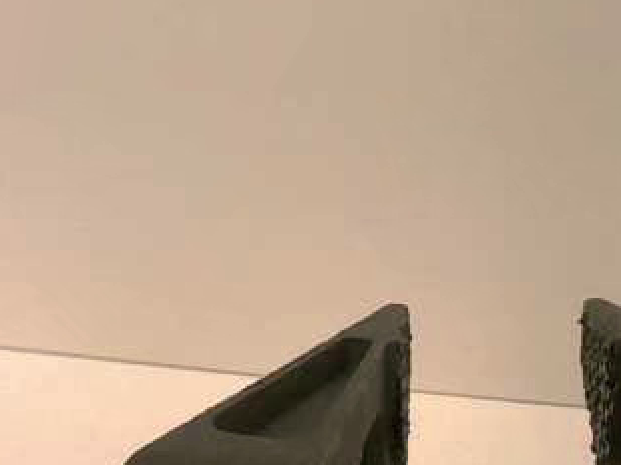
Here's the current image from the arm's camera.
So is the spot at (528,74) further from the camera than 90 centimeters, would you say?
no
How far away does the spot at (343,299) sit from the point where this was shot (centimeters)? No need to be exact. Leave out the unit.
67
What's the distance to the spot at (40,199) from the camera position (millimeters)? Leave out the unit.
709
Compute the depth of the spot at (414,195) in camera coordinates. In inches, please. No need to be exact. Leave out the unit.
24
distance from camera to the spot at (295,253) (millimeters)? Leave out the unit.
663
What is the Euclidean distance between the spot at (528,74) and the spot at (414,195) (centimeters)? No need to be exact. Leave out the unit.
12
